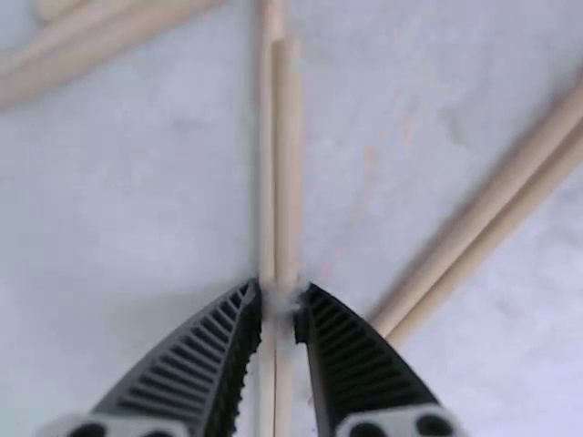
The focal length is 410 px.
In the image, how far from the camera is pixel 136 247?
139 mm

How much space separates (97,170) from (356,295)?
96mm

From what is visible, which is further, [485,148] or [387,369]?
[485,148]

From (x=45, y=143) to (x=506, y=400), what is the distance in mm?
188

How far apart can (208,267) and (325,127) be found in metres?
0.063

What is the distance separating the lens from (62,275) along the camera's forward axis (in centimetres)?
14.2

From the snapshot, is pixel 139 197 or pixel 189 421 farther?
pixel 139 197

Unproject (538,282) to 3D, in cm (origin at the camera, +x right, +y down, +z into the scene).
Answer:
(8.5, 2.2, 14.2)

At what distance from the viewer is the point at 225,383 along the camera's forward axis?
93mm

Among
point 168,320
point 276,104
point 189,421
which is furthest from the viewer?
point 168,320

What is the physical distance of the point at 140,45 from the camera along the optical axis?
11.4 cm

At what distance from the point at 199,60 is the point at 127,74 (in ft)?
0.068

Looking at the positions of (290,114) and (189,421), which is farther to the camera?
(290,114)

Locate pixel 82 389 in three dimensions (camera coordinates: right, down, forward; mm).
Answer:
(-82, 66, 161)

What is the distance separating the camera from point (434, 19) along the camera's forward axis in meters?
0.114

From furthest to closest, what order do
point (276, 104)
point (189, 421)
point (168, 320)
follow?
1. point (168, 320)
2. point (276, 104)
3. point (189, 421)

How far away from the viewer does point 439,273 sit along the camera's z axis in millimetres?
142

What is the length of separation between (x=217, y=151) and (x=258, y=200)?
0.020 metres

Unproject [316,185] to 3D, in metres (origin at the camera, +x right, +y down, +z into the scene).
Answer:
(0.008, -0.011, 0.133)

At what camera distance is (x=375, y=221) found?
0.138 meters

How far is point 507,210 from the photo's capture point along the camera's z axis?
0.436 feet

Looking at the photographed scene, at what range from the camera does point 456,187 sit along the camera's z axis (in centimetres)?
13.3

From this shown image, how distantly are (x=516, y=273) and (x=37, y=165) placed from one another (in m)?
0.159
